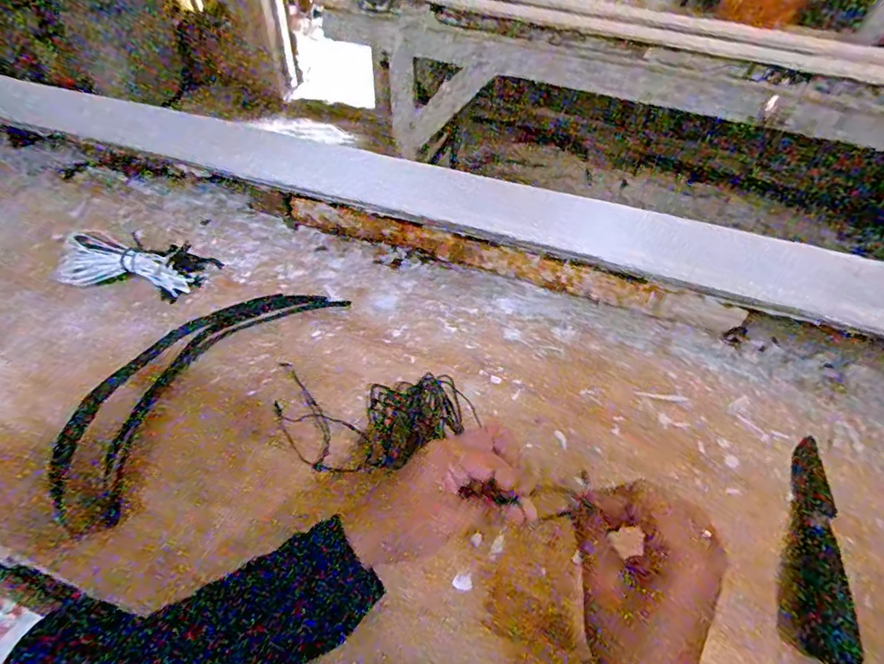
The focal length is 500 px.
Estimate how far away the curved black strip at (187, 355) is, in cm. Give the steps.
Opposite edges: (59, 523), (299, 296)
True size ≈ 32.2 cm
Apparent size = √((299 - 59)² + (523 - 296)²) = 330 px
Distance from the camera = focal length × true size / apparent size = 500 × 32.2 / 330 = 48.8 cm
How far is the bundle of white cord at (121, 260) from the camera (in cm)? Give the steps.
Opposite edges: (62, 255), (190, 288)
True size ≈ 14.2 cm
Apparent size = √((190 - 62)² + (288 - 255)²) = 132 px
Distance from the camera = focal length × true size / apparent size = 500 × 14.2 / 132 = 53.8 cm
